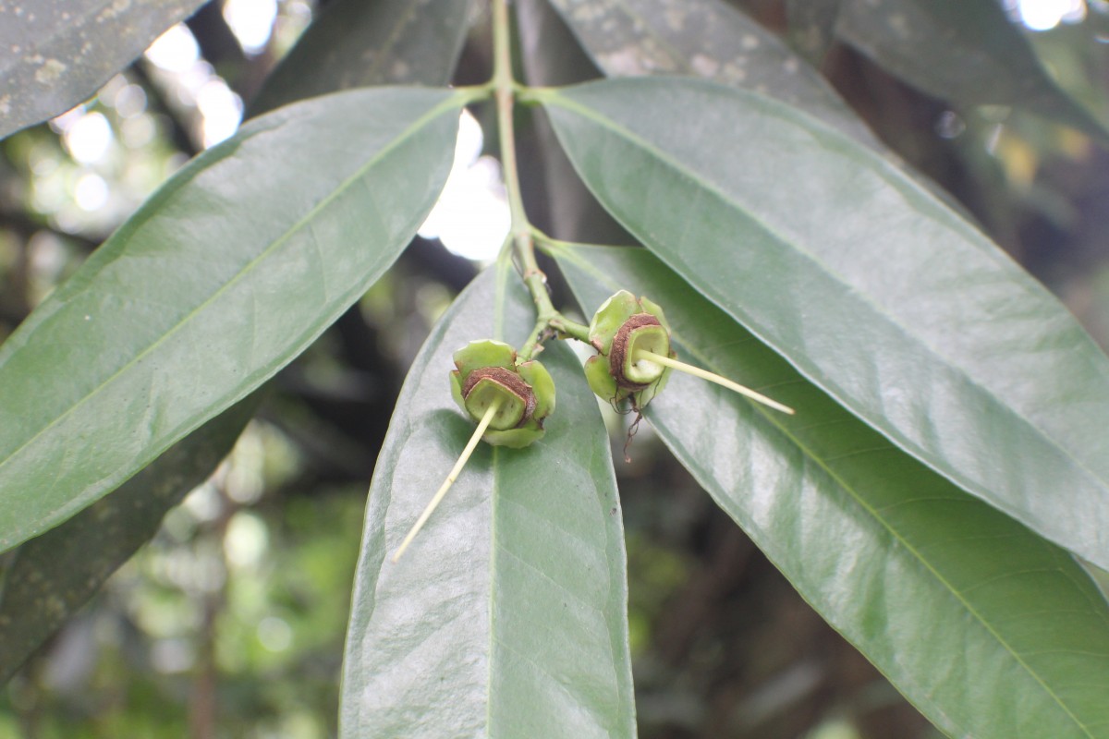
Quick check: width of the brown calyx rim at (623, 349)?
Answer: 0.5 inches
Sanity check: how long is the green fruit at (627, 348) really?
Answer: 0.8 inches
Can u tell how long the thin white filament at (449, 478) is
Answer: 1.2 inches
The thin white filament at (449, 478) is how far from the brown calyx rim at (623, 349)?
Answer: 1.4 inches
